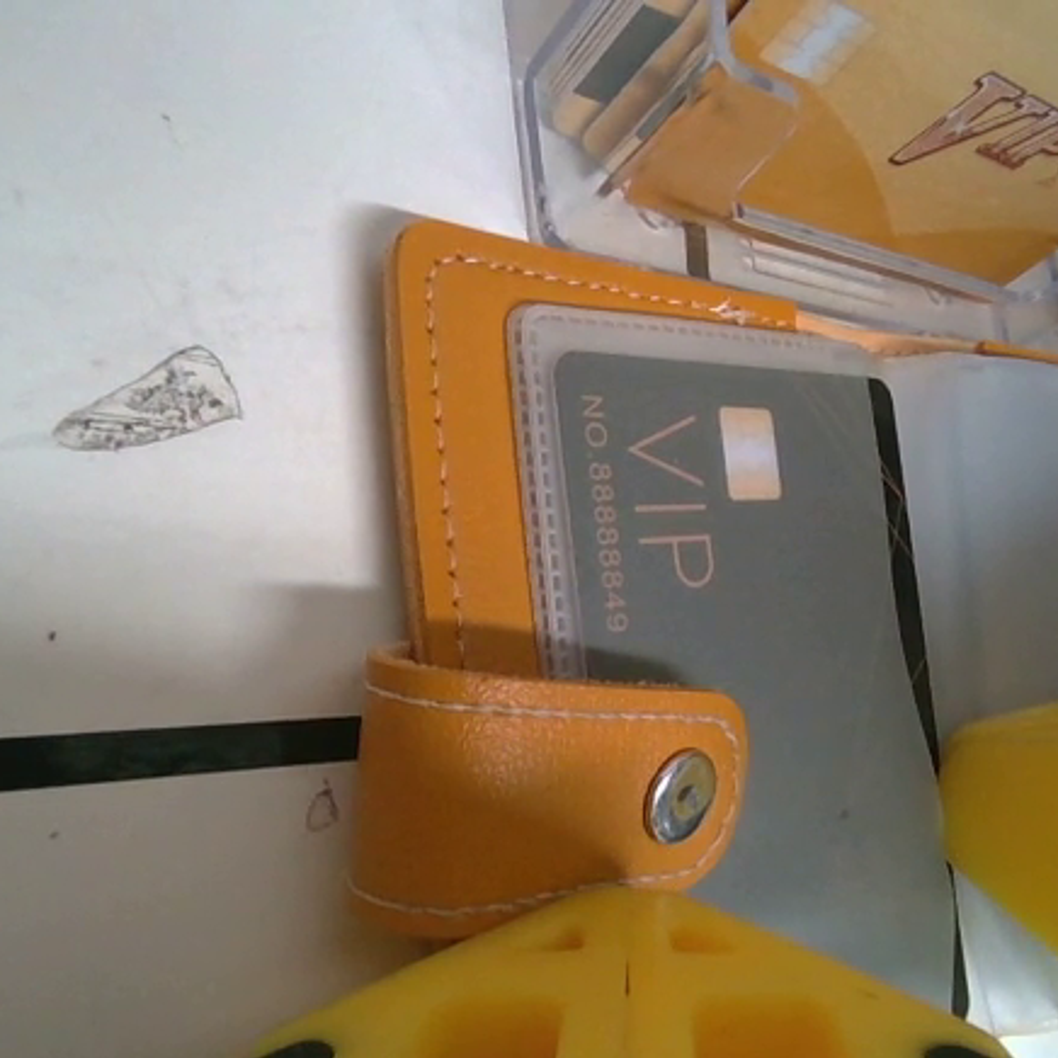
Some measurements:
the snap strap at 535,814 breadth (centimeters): 2
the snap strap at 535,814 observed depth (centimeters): 8
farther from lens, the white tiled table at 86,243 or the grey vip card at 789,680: grey vip card
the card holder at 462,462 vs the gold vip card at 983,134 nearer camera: card holder
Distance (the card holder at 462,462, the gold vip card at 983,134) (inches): 3
